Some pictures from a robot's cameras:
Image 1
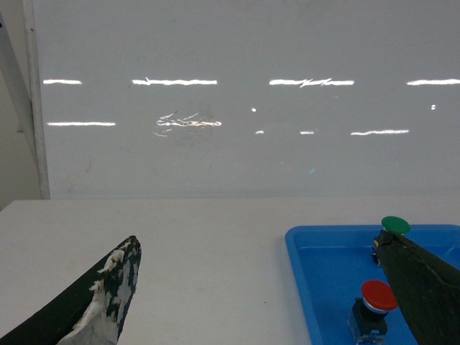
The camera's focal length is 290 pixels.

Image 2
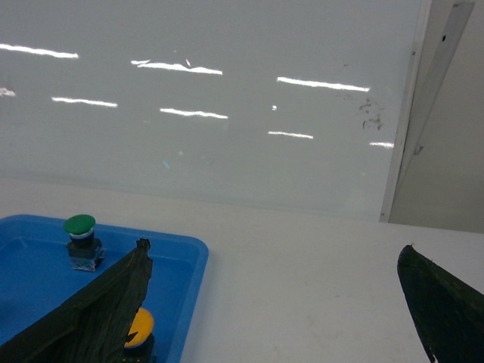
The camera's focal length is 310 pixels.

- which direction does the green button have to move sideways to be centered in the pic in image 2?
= right
